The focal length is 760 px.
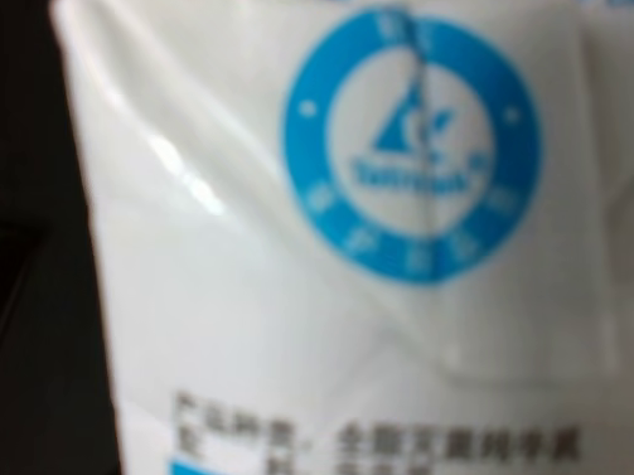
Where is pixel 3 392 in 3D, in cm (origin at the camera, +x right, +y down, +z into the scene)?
(-15.2, 7.5, 37.4)

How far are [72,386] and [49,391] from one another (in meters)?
0.01

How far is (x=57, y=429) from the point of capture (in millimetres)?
369

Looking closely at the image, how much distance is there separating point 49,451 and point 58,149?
15.2 cm

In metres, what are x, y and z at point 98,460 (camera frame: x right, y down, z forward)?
(-0.103, 0.105, 0.366)

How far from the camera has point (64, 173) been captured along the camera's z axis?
1.307ft

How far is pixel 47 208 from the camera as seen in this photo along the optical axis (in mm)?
394

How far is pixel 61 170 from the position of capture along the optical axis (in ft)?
1.31

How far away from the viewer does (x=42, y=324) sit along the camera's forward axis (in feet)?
1.25

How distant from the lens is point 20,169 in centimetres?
40.0

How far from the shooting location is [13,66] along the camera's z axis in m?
0.41

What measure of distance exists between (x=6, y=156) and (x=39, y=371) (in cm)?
11.3

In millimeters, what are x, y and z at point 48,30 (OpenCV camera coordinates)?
(-145, -112, 418)

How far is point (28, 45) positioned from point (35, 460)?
21.6cm

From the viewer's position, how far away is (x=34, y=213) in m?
0.39

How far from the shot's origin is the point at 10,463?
0.36 meters
